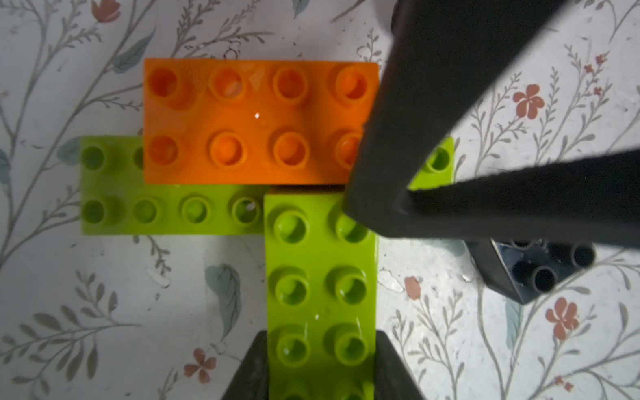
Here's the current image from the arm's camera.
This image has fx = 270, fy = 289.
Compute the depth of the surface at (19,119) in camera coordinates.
Maybe 105 millimetres.
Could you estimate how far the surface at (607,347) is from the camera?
Looks like 113 millimetres.
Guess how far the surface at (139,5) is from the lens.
Estimated at 105 millimetres.
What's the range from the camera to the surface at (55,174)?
Roughly 106 millimetres from the viewpoint.
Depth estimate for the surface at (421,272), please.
Depth: 109 millimetres.
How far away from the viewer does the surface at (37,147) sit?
The depth is 105 millimetres.
